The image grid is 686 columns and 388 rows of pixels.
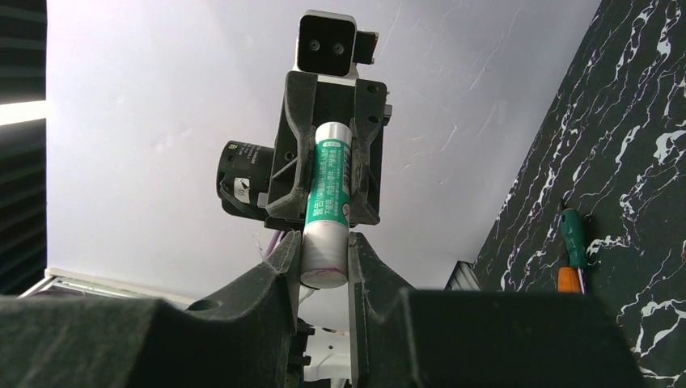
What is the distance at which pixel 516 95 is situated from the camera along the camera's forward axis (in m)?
0.69

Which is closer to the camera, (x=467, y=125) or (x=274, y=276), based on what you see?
(x=274, y=276)

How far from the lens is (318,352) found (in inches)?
20.17

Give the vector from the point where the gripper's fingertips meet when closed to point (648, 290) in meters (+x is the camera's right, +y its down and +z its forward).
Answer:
(0.350, 0.087, 0.241)

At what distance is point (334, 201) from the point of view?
15.0 cm

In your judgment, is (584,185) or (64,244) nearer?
(584,185)

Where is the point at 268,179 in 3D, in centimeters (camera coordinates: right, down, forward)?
(-6.5, -1.6, 30.7)

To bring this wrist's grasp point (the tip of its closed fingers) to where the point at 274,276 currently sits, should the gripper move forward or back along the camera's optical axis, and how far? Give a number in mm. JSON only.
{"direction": "back", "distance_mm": 57}

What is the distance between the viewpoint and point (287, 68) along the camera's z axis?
0.67 m

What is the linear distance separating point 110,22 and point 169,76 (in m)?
0.13

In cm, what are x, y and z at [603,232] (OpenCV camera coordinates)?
(34.9, 4.7, 46.7)

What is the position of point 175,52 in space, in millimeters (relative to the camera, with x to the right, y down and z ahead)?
(-319, -275, 661)

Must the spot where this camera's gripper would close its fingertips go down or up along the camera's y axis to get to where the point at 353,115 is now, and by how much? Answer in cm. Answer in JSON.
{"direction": "up", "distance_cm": 6.9}

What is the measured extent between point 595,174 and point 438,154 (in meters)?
0.29

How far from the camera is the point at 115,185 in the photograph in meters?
0.76

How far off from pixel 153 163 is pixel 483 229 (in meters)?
0.73

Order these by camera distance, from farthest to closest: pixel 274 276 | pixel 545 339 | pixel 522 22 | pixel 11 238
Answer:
pixel 11 238 > pixel 522 22 > pixel 274 276 > pixel 545 339

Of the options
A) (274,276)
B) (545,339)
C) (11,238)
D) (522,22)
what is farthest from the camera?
(11,238)

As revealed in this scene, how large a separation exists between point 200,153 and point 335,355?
1.590ft

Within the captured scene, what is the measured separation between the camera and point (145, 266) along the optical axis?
0.83m

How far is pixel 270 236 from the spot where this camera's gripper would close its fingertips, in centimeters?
67.4

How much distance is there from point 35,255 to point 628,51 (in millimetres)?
3536

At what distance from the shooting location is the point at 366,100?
0.23 metres

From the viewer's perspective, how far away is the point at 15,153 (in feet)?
7.38

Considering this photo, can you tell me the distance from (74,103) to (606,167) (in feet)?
3.10

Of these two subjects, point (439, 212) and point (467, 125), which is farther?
point (439, 212)

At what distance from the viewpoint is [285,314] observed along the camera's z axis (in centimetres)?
10.2
